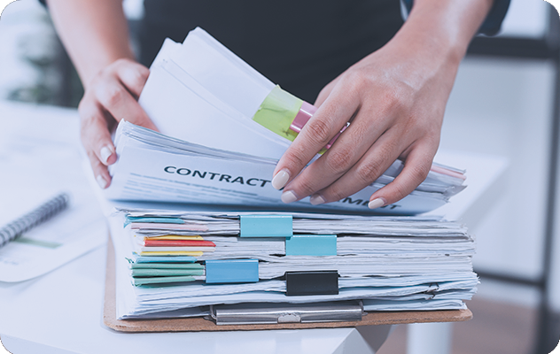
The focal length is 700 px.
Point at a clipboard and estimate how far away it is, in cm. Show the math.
Position in the image: (252, 327)
Edges: (103, 309), (467, 319)
Apparent span = √((467 - 103)² + (319 - 309)²) = 364 px
Actual span ≈ 22.7 cm
Distance from the camera = focal length × actual span / apparent span = 700 × 22.7 / 364 = 43.7 cm
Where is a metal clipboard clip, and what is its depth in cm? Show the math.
Position in the image: (286, 313)
Edges: (210, 315), (362, 310)
Apparent span = √((362 - 210)² + (315 - 310)²) = 152 px
Actual span ≈ 9.4 cm
Distance from the camera = focal length × actual span / apparent span = 700 × 9.4 / 152 = 43.3 cm
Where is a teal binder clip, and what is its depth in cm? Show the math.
Position in the image: (232, 271)
Edges: (206, 271), (258, 270)
Apparent span = √((258 - 206)² + (271 - 270)²) = 52 px
Actual span ≈ 3.1 cm
Distance from the camera = focal length × actual span / apparent span = 700 × 3.1 / 52 = 41.7 cm
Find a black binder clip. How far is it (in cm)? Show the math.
Position in the image: (312, 282)
Edges: (286, 283), (338, 282)
Apparent span = √((338 - 286)² + (283 - 282)²) = 52 px
Actual span ≈ 3.2 cm
Distance from the camera = focal length × actual span / apparent span = 700 × 3.2 / 52 = 43.1 cm
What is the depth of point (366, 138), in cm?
44.3
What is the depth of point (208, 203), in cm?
48.8
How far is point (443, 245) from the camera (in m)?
0.453
